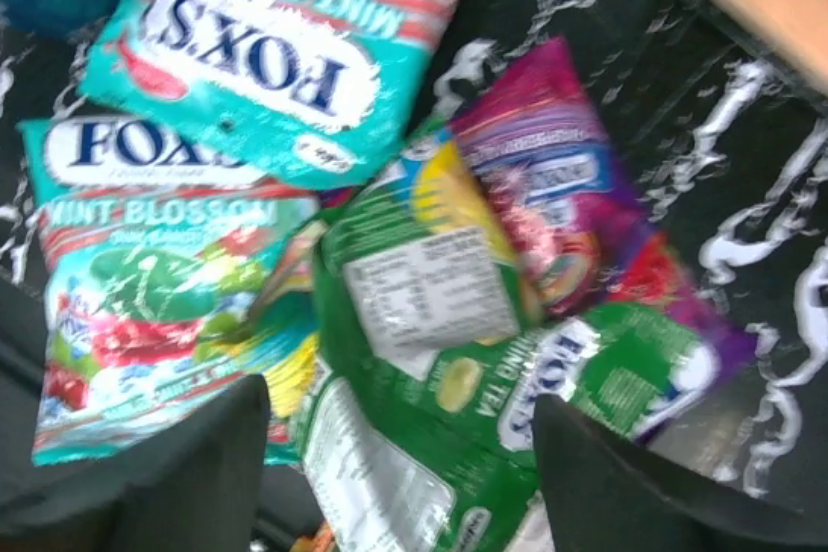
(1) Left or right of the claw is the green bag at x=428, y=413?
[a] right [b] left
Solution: [a] right
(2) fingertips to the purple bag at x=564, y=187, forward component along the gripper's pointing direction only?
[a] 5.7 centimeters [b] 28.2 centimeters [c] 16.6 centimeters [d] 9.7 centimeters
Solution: [d] 9.7 centimeters
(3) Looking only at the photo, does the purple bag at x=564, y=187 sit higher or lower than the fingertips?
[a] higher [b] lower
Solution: [a] higher
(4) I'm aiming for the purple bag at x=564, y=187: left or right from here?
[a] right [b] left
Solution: [a] right
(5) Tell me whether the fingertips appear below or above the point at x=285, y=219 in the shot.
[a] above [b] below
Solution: [b] below
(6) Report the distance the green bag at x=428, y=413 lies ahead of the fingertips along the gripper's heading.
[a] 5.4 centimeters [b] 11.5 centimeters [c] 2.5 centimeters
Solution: [c] 2.5 centimeters
